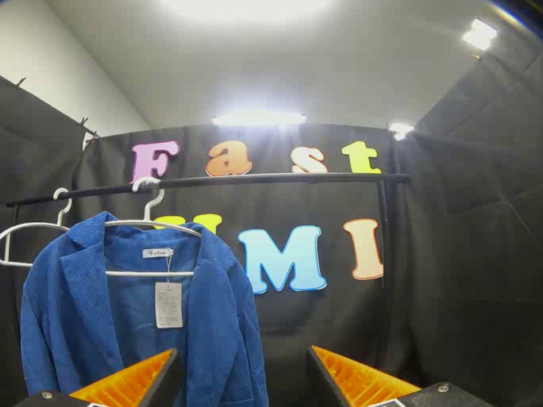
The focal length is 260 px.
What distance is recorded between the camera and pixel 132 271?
1.248 feet

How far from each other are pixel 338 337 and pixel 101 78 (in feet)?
8.431

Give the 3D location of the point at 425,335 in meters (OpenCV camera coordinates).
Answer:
(0.698, 0.603, 0.814)

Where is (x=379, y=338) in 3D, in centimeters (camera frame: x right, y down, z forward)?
(51.2, 65.7, 91.9)

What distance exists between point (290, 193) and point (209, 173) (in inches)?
16.08

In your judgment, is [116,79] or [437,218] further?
[116,79]

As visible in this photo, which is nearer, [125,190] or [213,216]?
[125,190]

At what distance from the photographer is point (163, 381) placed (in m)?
0.090

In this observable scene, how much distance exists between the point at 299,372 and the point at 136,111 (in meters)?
2.638

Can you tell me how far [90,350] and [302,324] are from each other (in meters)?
0.868

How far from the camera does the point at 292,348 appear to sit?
2.955ft

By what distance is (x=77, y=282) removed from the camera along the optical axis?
26.1 cm

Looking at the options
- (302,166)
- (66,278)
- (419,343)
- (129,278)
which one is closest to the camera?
(66,278)

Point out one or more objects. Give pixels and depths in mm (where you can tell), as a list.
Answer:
- paper tag (167, 304): 396 mm
- white plastic hanger (151, 274)

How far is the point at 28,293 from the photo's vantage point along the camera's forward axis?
22.8 cm

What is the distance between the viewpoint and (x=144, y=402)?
0.065 meters

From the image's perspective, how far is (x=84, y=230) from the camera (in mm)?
308

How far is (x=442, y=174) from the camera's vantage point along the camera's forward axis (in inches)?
37.58
